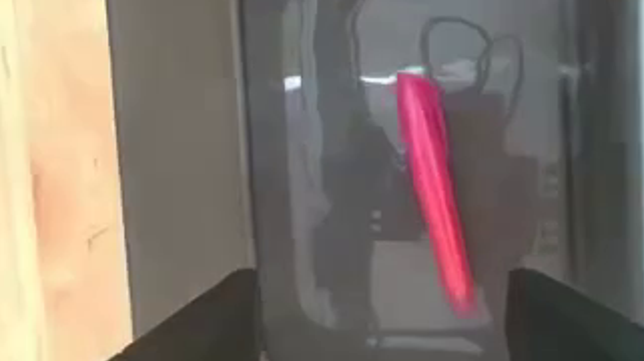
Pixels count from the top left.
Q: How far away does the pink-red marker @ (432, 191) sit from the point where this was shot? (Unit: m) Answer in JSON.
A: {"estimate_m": 0.229}
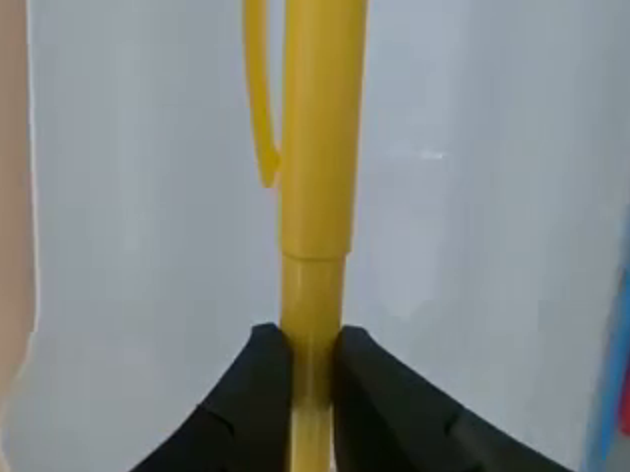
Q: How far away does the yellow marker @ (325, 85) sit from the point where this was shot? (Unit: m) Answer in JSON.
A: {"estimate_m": 0.082}
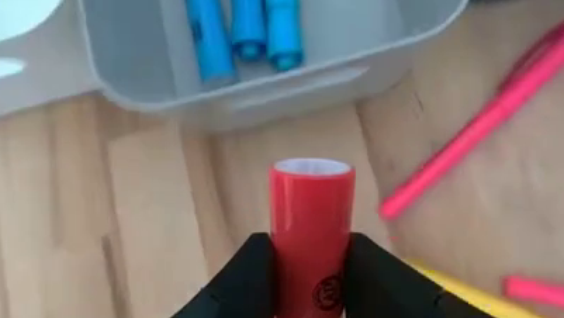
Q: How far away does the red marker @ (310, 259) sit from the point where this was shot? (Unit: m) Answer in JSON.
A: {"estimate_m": 0.090}
